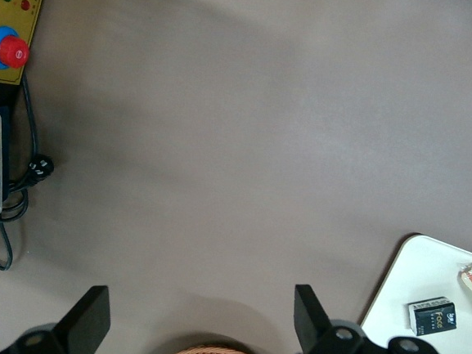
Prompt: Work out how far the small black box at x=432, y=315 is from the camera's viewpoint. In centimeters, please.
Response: 52.7 cm

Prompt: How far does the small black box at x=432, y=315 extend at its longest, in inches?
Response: 2.9 in

